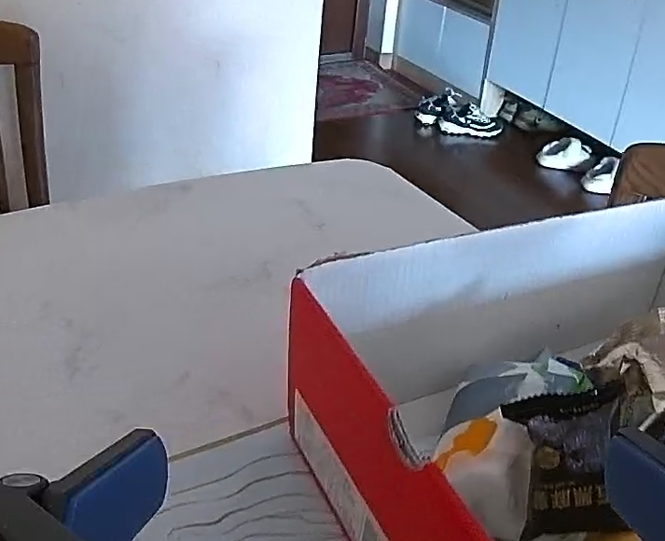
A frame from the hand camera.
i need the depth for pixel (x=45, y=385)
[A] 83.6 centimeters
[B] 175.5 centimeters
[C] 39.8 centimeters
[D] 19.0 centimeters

[C] 39.8 centimeters

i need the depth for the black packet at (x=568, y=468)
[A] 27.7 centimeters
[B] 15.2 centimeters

[A] 27.7 centimeters

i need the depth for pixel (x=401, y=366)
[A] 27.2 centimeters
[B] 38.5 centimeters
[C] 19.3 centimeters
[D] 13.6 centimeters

[B] 38.5 centimeters

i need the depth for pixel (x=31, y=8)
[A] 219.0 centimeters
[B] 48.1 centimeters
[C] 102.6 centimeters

[C] 102.6 centimeters

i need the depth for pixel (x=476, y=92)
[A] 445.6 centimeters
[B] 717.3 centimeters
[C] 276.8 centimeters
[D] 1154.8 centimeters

[C] 276.8 centimeters

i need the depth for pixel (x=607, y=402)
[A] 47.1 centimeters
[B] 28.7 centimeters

[B] 28.7 centimeters

